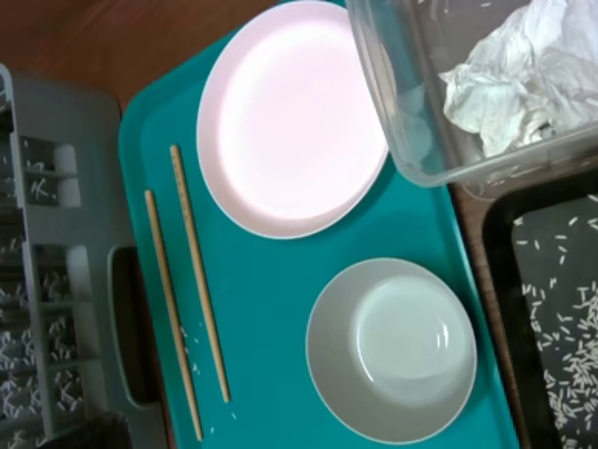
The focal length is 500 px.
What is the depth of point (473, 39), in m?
0.338
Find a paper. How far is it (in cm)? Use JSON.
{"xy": [540, 79], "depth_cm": 27.9}
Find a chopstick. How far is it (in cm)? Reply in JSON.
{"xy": [150, 196], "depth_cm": 47.9}
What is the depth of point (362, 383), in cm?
37.1
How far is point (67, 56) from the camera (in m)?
0.553
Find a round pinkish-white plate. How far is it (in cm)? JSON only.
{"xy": [290, 136], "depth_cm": 40.8}
